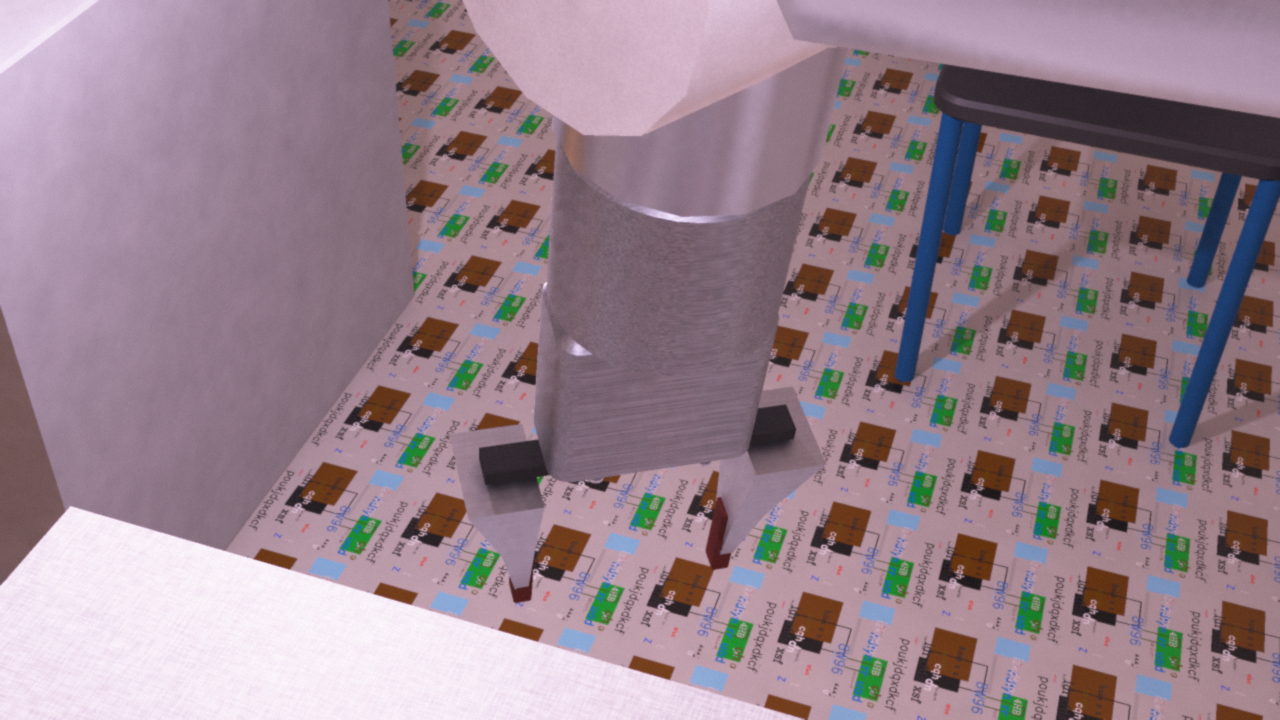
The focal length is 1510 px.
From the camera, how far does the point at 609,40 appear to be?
298 millimetres

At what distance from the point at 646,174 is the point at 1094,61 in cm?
12.3

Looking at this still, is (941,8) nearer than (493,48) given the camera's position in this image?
Yes

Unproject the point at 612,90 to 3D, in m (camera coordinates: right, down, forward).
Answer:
(-0.006, -0.054, 0.304)

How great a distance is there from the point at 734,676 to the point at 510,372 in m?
0.60

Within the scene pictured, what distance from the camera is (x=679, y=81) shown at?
287 mm

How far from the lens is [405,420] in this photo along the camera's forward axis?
204.3cm

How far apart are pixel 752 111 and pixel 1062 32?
9.8cm

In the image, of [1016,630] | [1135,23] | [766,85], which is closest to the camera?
[1135,23]

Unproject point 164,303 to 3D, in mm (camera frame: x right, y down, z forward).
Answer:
(-503, -60, 1592)

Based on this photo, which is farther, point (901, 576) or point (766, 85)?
point (901, 576)

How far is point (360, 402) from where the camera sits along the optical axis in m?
2.07

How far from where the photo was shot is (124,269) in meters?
1.51

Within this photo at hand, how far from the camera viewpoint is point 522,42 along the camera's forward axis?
1.055 ft

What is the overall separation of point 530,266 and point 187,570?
4.480 feet

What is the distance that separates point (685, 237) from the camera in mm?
357

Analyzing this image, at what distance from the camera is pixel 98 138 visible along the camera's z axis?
55.76 inches

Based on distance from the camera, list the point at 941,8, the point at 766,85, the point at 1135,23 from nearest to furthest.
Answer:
the point at 1135,23
the point at 941,8
the point at 766,85

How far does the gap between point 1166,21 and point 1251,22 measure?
14mm

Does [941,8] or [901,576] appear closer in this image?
[941,8]

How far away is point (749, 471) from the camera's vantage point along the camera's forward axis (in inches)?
18.57

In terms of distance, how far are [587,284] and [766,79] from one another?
3.20 inches

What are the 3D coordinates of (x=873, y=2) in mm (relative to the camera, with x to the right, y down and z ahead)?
(41, -63, 267)
